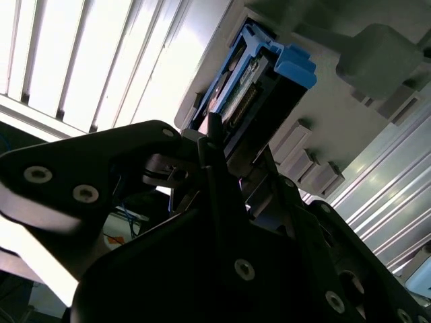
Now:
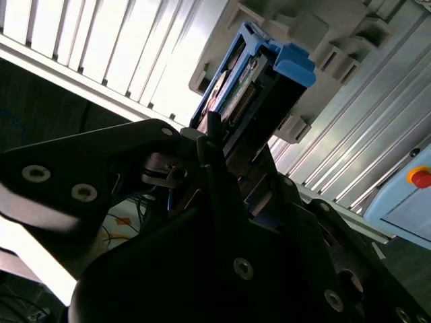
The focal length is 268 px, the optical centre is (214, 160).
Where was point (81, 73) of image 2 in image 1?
[27, 104]
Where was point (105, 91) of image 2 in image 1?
[62, 127]
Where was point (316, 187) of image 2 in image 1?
hidden
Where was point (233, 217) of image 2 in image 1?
on the gripper
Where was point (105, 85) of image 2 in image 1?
[61, 119]
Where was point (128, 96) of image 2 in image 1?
hidden
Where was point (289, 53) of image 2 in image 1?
on the gripper
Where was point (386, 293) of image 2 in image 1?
on the gripper
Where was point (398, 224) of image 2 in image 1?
out of view
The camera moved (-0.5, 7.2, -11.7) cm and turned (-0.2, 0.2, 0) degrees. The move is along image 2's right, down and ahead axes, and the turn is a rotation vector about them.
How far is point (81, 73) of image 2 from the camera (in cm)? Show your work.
Same point in image 1: (27, 104)
Lens distortion: small
Without the rotation = (27, 104) rotated by (0.2, -0.2, 0) degrees = (25, 103)
Shift in x = 25 - 81 = -56 px
Pixels from centre = 25 - 214 = -189 px
Depth = (focal length · move right - pixels from centre · move ahead) / shift = (268 · (-0.5) - (-189) · (-11.7)) / (-56) = (-134 - 2211.3) / (-56) = -2345.3 / (-56) = 41.9 cm
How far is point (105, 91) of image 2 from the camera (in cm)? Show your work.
Same point in image 1: (62, 127)
Lens distortion: small
Without the rotation = (62, 127) rotated by (0.2, -0.2, 0) degrees = (61, 126)
Shift in x = 61 - 105 = -44 px
Pixels from centre = 61 - 214 = -153 px
Depth = (focal length · move right - pixels from centre · move ahead) / shift = (268 · (-0.5) - (-153) · (-11.7)) / (-44) = (-134 - 1790.1) / (-44) = -1924.1 / (-44) = 43.7 cm
